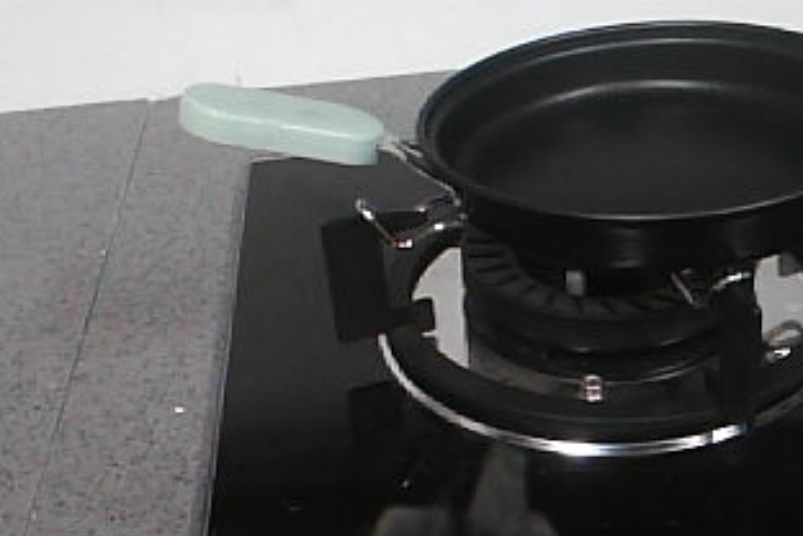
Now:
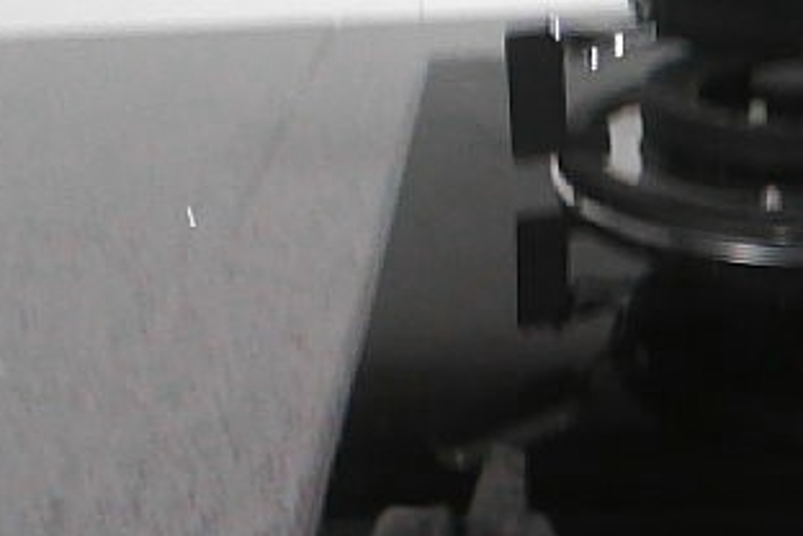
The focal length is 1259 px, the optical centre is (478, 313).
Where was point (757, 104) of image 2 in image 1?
[574, 273]
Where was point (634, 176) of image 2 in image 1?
[460, 352]
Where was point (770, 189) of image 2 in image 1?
[591, 380]
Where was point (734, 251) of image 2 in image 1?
[560, 448]
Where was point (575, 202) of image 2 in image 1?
[406, 384]
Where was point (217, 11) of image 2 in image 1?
[22, 97]
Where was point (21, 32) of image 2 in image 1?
out of view
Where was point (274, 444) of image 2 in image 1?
out of view
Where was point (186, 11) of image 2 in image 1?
out of view
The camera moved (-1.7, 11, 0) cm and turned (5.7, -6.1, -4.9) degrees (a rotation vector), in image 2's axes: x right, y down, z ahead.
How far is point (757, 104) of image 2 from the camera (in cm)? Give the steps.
Same point in image 1: (574, 273)
Lens distortion: small
Without the rotation = (574, 273) rotated by (-5.7, 6.1, 4.9) degrees = (708, 413)
Shift in y = 413 − 104 = 309 px
Pixels from centre = 413 − 313 = 100 px
Depth = (focal length × move down − pixels from centre × move ahead) ÷ shift = (1259 × 11 − 100 × 0) ÷ 309 = (13849 − 0) ÷ 309 = 13849 ÷ 309 = 44.8 cm
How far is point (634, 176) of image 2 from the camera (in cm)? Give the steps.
Same point in image 1: (460, 352)
Lens distortion: small
Without the rotation = (460, 352) rotated by (-5.7, 6.1, 4.9) degrees = (586, 483)
Shift in y = 483 − 176 = 307 px
Pixels from centre = 483 − 313 = 170 px
Depth = (focal length × move down − pixels from centre × move ahead) ÷ shift = (1259 × 11 − 170 × 0) ÷ 307 = (13849 − 0) ÷ 307 = 13849 ÷ 307 = 45.1 cm
